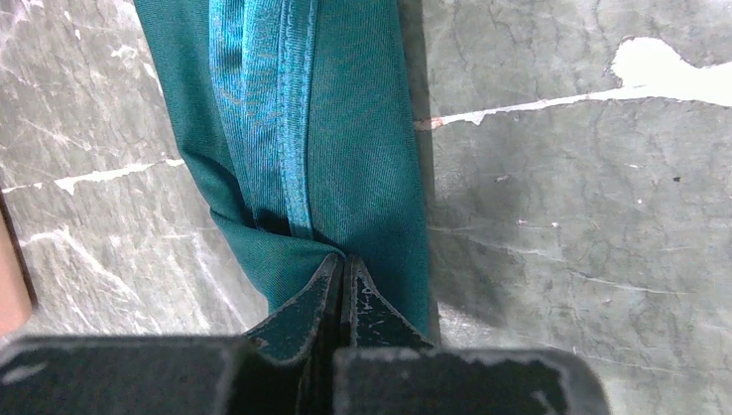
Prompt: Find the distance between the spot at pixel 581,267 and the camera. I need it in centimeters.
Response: 11.8 cm

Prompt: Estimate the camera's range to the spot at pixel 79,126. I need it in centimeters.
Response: 23.0 cm

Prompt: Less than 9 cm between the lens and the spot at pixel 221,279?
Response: no

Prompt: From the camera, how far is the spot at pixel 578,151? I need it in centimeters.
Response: 11.1 cm

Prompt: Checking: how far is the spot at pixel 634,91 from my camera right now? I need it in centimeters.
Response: 10.2 cm

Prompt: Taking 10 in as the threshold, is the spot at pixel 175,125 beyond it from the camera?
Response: no

